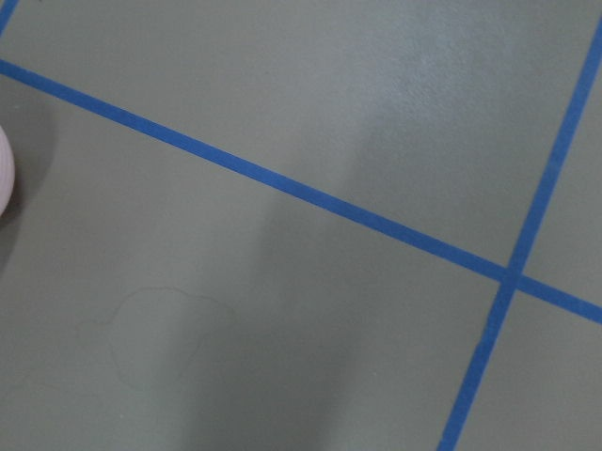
Question: Estimate the camera's range to point x=82, y=125.
Answer: 0.309 m

Question: what is distance of point x=275, y=161 to the camera
Answer: 0.298 m

Question: Estimate depth: point x=208, y=160.
Answer: 0.301 m

Question: please estimate depth for point x=88, y=166
Answer: 0.305 m

